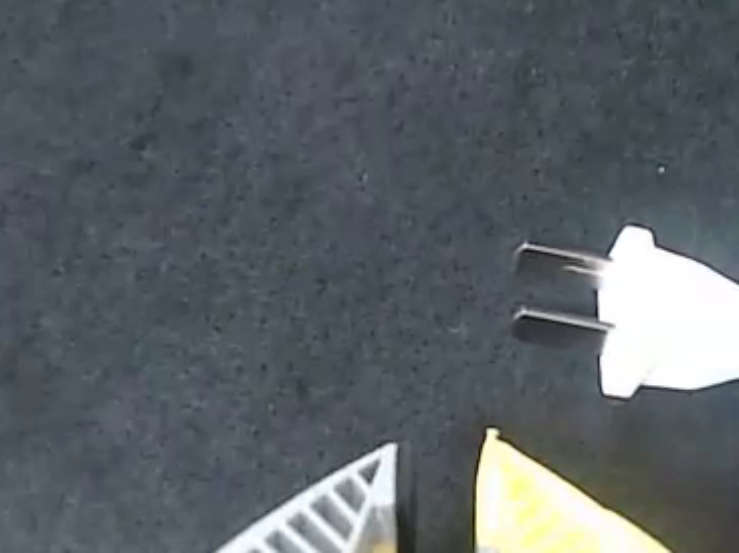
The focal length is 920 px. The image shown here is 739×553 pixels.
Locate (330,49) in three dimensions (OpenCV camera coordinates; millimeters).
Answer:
(-6, -37, 153)

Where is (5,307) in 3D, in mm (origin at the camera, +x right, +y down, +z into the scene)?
(-58, 5, 152)

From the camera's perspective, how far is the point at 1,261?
15.3cm

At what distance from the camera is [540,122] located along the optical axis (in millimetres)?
148

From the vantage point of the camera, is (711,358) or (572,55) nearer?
(711,358)

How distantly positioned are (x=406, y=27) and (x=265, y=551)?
8.8cm

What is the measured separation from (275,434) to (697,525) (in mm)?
66

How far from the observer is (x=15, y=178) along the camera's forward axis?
15.5cm

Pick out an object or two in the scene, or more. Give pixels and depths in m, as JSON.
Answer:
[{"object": "white two-prong plug", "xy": [683, 323], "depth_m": 0.128}]

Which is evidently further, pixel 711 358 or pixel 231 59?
pixel 231 59

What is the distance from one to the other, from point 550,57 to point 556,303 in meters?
0.04

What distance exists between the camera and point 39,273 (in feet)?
0.50

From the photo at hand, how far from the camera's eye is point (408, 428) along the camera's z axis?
0.465ft

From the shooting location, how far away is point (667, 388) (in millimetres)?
138

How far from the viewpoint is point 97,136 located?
155 millimetres

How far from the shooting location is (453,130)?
0.488 feet

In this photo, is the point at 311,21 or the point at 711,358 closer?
the point at 711,358
